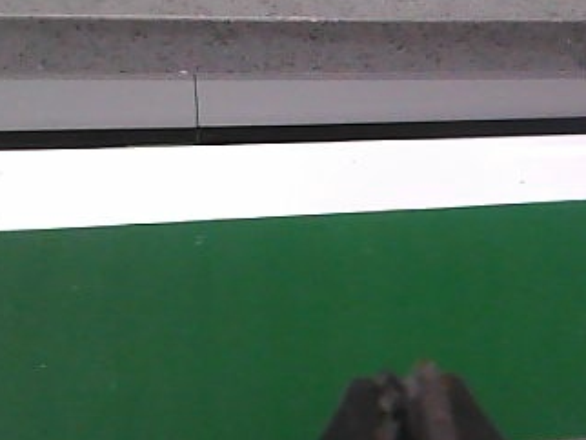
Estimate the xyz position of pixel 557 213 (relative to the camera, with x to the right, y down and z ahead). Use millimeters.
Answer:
(138, -3, 456)

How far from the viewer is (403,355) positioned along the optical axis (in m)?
0.38

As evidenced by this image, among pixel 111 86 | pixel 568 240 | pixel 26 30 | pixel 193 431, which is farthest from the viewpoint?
pixel 111 86

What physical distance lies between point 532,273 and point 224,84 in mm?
261

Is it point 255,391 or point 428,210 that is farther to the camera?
point 428,210

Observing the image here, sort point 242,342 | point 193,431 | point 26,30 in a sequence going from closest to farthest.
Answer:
1. point 193,431
2. point 242,342
3. point 26,30

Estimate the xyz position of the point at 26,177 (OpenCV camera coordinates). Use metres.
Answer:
(-0.164, -0.026, 0.582)

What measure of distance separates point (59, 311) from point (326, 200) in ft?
0.71

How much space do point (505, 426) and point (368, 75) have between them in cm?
29.6

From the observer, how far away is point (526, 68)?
590 millimetres

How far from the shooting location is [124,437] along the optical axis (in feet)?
1.15

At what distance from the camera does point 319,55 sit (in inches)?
22.47

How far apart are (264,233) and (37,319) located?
11.0cm

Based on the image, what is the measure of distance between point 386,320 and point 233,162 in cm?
23.3

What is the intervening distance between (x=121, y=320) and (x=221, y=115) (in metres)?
0.24

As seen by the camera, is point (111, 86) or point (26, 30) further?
point (111, 86)

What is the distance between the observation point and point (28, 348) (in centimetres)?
38.4

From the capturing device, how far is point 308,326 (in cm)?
39.4

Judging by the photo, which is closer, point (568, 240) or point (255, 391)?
point (255, 391)

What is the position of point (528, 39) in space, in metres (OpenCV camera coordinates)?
(0.154, -0.119, 0.574)

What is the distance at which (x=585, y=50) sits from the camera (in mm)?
583

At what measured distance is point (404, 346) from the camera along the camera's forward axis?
38.5 centimetres

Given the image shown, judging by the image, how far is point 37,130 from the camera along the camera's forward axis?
1.987 ft
